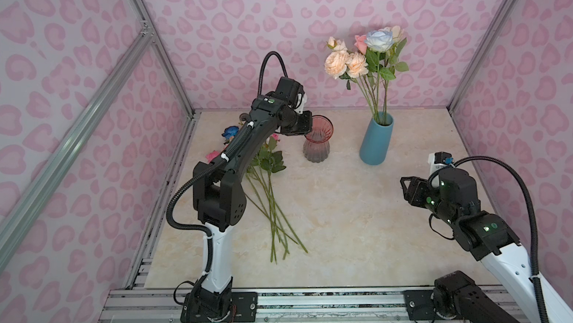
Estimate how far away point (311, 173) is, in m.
1.02
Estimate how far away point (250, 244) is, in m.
0.86
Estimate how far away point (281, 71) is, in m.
0.83
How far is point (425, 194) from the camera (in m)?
0.67
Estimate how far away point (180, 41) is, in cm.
101.2
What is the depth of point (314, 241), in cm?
86.8
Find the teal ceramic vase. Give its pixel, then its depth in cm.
(373, 151), 103.4 cm
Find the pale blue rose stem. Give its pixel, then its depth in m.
(379, 41), 0.732 m
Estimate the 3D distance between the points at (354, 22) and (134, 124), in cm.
81.9
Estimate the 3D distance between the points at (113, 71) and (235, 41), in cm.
40.5
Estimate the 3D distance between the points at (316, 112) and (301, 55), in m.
0.27
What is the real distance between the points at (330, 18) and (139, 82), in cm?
69.2
